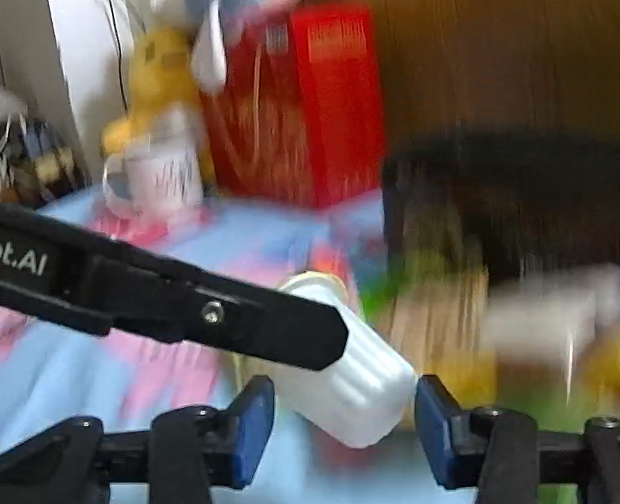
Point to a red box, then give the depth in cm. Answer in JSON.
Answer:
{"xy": [319, 117], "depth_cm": 48.6}

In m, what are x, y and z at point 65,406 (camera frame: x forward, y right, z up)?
(0.290, -0.150, -0.093)

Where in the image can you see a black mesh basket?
(540, 210)

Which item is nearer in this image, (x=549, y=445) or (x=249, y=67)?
(x=549, y=445)

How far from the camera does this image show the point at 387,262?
0.392 m

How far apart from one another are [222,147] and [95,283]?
0.542 m

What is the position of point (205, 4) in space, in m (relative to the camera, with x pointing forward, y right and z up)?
(0.496, -0.109, 0.252)

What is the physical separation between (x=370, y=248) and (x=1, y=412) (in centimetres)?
30.2

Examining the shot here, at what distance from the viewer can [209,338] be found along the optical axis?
10.9cm

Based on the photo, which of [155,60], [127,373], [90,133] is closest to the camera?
[127,373]

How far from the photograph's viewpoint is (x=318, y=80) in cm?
47.4

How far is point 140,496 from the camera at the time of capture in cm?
21.7

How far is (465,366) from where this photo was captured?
0.626 ft

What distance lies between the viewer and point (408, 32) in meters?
0.505

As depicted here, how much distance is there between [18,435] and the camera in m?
0.269

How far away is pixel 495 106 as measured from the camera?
0.476 m

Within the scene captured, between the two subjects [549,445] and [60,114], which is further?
[60,114]

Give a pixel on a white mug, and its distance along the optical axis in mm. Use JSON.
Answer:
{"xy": [162, 175], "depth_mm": 572}

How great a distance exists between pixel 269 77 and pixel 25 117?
645mm

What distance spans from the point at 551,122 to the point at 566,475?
16.95 inches
